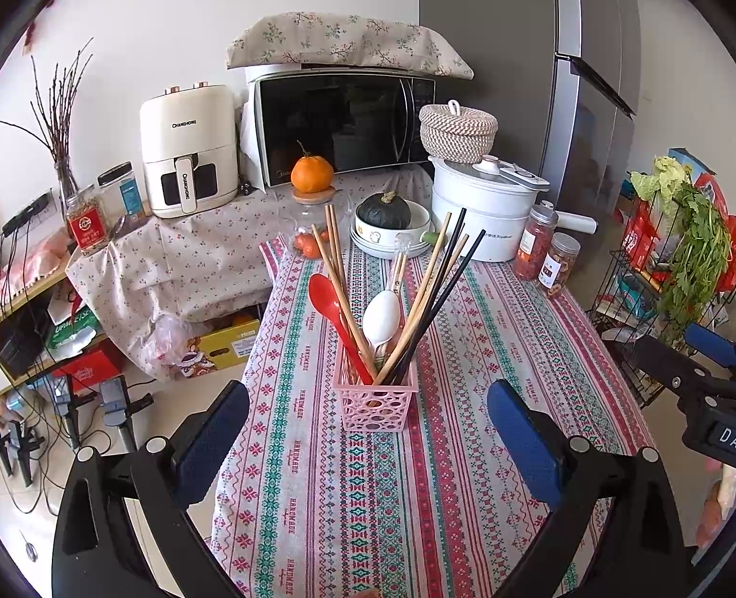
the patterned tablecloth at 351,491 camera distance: 25.9 centimetres
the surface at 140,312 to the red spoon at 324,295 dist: 60.6 centimetres
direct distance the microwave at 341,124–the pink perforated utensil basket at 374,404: 58.5 centimetres
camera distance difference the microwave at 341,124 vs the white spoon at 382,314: 29.2 centimetres
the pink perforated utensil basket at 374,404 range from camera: 27.6 centimetres
